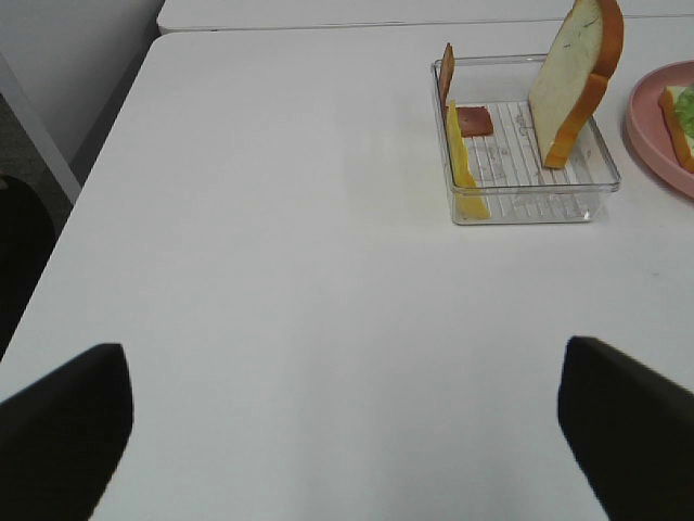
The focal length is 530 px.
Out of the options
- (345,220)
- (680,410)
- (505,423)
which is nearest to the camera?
(680,410)

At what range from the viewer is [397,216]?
0.48 meters

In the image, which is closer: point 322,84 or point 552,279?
point 552,279

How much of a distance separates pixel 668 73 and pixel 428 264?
1.125ft

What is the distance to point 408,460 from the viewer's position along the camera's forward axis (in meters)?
0.34

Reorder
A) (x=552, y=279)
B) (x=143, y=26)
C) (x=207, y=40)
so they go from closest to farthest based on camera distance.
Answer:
1. (x=552, y=279)
2. (x=207, y=40)
3. (x=143, y=26)

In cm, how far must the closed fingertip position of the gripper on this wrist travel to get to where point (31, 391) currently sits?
6.1

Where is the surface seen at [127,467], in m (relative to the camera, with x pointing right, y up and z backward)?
(-0.137, -0.145, -0.341)

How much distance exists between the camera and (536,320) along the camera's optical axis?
401 mm

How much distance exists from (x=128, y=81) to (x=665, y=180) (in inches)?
25.20

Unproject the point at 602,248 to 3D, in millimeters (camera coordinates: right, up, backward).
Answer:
(212, -9, -445)

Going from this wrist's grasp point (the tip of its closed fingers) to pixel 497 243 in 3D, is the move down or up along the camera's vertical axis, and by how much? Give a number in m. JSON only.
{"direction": "up", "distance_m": 0.026}

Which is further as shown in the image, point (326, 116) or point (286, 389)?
point (326, 116)

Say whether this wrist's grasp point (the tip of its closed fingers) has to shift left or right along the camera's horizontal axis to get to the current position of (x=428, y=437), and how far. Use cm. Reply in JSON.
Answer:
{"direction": "right", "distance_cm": 5.4}

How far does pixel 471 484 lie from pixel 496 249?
0.629ft

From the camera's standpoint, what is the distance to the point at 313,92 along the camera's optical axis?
599mm

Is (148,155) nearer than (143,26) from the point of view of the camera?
Yes

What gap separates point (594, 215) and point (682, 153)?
11.7cm

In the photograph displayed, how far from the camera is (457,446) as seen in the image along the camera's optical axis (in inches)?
13.45

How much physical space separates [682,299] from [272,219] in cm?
33.3

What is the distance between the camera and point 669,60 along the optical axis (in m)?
0.61

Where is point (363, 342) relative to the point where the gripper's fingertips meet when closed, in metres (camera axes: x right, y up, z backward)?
(0.014, -0.046, -0.272)

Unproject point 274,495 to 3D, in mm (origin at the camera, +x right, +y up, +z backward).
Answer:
(-42, -156, -327)

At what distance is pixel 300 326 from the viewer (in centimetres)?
40.4

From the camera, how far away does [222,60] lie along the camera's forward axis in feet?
2.13

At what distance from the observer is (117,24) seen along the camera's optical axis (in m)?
0.68

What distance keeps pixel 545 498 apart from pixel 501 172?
0.29 m
